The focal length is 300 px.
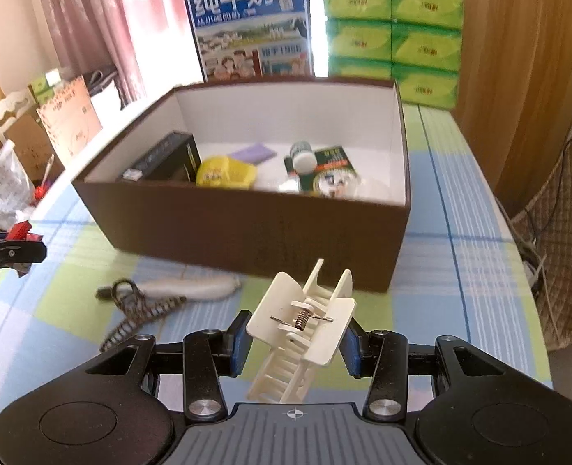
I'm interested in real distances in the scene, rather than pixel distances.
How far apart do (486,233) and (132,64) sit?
176.9cm

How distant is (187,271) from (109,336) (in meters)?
0.115

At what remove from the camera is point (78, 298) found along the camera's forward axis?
319 millimetres

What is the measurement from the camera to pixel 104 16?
1.120 metres

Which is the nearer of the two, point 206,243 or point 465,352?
point 465,352

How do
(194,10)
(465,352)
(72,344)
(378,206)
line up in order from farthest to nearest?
(194,10) > (72,344) > (378,206) > (465,352)

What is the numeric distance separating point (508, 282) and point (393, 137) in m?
0.237

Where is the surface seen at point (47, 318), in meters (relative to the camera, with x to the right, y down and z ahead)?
(-0.312, 0.107, 0.301)

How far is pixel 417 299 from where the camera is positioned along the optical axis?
272 millimetres

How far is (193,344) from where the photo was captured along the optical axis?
8.7 centimetres

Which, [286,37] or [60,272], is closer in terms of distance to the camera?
[60,272]

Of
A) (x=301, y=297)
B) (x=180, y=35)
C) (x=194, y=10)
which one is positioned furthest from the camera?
(x=180, y=35)

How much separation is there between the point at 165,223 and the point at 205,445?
264mm

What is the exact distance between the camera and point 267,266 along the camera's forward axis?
294 mm

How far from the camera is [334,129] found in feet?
1.406

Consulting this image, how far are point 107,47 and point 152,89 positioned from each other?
15.39 inches

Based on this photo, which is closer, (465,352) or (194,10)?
(465,352)

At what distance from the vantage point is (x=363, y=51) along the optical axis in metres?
0.504

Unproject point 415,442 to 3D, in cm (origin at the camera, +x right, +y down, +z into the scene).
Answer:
(2.4, 4.0, 4.4)

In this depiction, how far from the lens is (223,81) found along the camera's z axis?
0.413 meters

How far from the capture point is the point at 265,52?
1.713 feet

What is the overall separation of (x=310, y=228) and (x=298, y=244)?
24mm

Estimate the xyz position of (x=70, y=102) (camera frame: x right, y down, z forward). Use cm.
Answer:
(-97.3, -59.5, 104.4)
